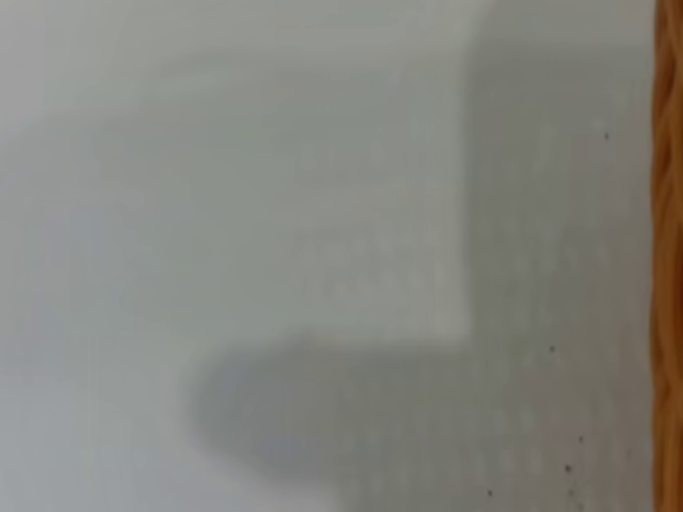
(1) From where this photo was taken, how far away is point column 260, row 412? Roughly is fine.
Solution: around 27 cm
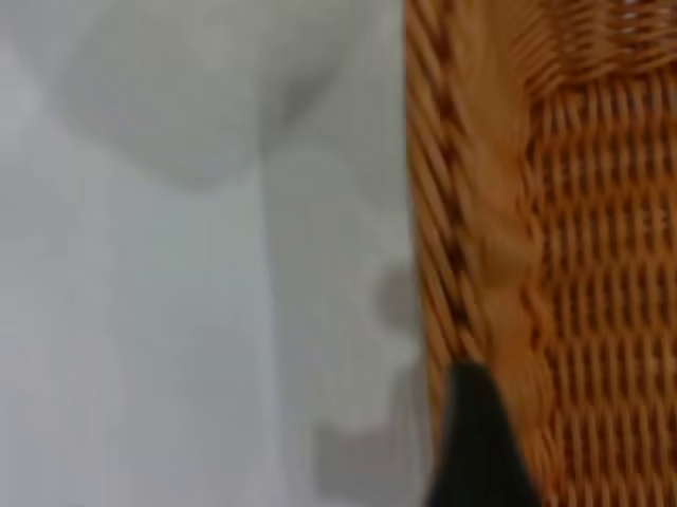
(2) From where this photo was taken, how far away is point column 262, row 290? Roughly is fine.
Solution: around 27 cm
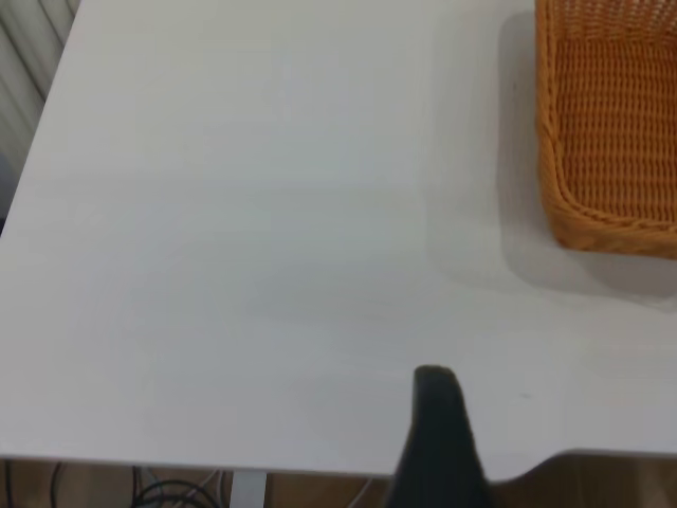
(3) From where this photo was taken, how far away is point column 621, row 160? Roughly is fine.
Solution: around 56 cm
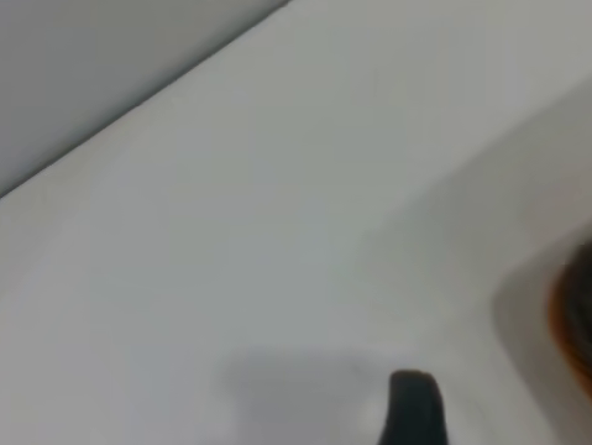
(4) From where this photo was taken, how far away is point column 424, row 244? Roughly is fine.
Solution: around 55 cm
